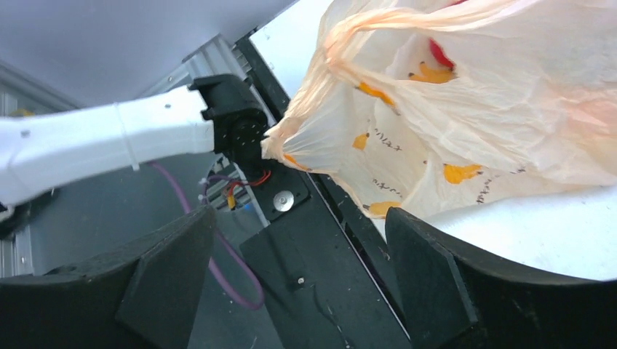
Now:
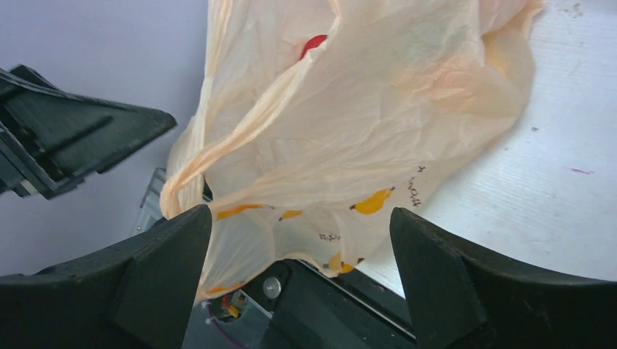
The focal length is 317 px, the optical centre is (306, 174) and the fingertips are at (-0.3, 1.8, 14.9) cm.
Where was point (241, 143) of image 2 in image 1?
[436, 27]
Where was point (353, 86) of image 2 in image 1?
[522, 56]
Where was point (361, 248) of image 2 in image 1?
[420, 208]
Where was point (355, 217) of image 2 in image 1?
[437, 176]
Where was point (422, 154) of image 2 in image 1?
[532, 157]
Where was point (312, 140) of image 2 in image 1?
[469, 77]
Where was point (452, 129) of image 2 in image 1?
[562, 154]
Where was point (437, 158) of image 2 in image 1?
[540, 170]
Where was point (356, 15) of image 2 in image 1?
out of view
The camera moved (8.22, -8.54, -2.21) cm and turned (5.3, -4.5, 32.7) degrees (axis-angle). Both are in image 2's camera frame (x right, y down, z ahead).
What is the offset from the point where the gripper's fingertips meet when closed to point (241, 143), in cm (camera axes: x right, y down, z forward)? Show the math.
Same point in image 1: (436, 27)
Lens distortion: small
Without the rotation = (436, 27) rotated by (-5.3, 4.5, -32.7) degrees = (367, 5)
Shift in y = 5 - 143 = -138 px
Pixels from centre = 5 - 174 = -169 px
Depth = (focal length * move down - pixels from centre * move ahead) / shift = (317 * (-8.54) - (-169) * (-2.21)) / (-138) = (-2707.18 - 373.49) / (-138) = -3080.67 / (-138) = 22.3 cm
Right of the camera = (x - centre x) * depth / focal length = (241 - 306) * 22.3 / 317 = -4.6 cm
Down from the camera = (y - centre y) * depth / focal length = (143 - 174) * 22.3 / 317 = -2.2 cm
From the fingertips = (right, down, depth) - fingertips = (-4.6, -2.2, 22.3) - (-0.3, 1.8, 14.9) = (-4.3, -4.0, 7.4) cm
Between the fingers? no
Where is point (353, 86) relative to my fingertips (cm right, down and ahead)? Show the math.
Same point in image 1: (522, 56)
Lens distortion: small
Without the rotation = (522, 56) rotated by (-5.3, 4.5, -32.7) degrees = (456, -21)
Shift in y = -21 - 86 = -107 px
Pixels from centre = -21 - 174 = -195 px
Depth = (focal length * move down - pixels from centre * move ahead) / shift = (317 * (-8.54) - (-195) * (-2.21)) / (-107) = (-2707.18 - 430.95) / (-107) = -3138.13 / (-107) = 29.3 cm
Right of the camera = (x - centre x) * depth / focal length = (353 - 306) * 29.3 / 317 = 4.3 cm
Down from the camera = (y - centre y) * depth / focal length = (86 - 174) * 29.3 / 317 = -8.1 cm
From the fingertips = (right, down, depth) - fingertips = (4.3, -8.1, 29.3) - (-0.3, 1.8, 14.9) = (4.6, -9.9, 14.4) cm
Between the fingers? no
